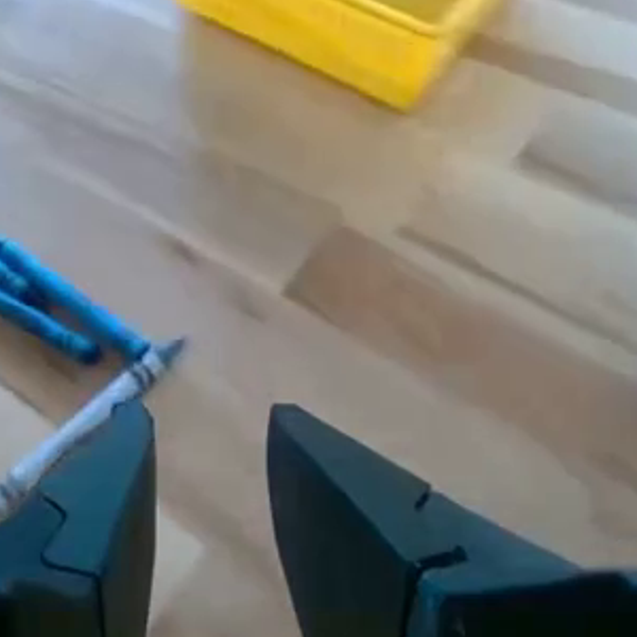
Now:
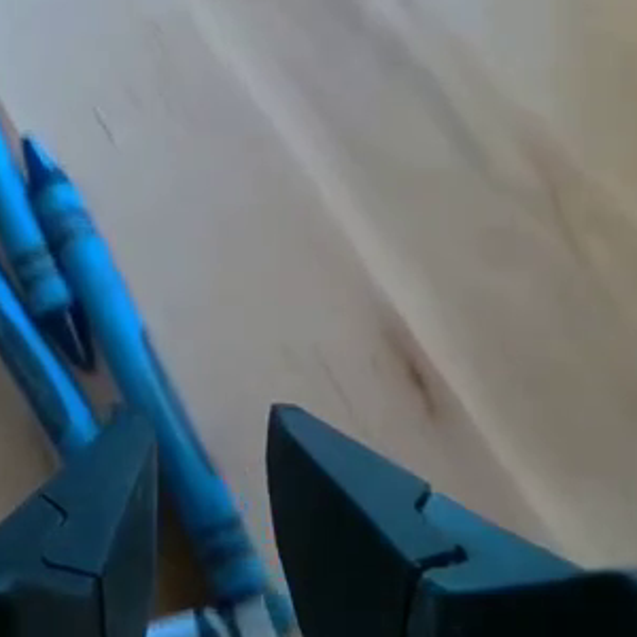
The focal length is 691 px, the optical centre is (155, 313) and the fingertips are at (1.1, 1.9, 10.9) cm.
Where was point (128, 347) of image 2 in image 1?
[63, 290]
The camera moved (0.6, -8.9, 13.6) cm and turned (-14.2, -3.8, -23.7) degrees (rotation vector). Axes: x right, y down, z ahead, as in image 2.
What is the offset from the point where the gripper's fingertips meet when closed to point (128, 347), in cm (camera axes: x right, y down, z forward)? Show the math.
In image 1: (63, 290)
Lens distortion: small
Corrected for the turn = (63, 290) rotated by (14.2, 3.8, 23.7) degrees = (159, 91)
Shift in y = 91 - 347 = -256 px
Pixels from centre = 91 - 313 = -222 px
Depth = (focal length × move down - pixels from centre × move ahead) / shift = (691 × (-8.9) - (-222) × 13.6) / (-256) = (-6149.9 - (-3019.2)) / (-256) = -3130.7 / (-256) = 12.2 cm
Right of the camera = (x - centre x) × depth / focal length = (128 - 155) × 12.2 / 691 = -0.5 cm
Down from the camera = (y - centre y) × depth / focal length = (347 - 313) × 12.2 / 691 = 0.6 cm
Offset = (right, down, depth) - fingertips = (-0.5, 0.6, 12.2) - (1.1, 1.9, 10.9) = (-1.6, -1.3, 1.3) cm
Would the fingertips close on that exact spot? no
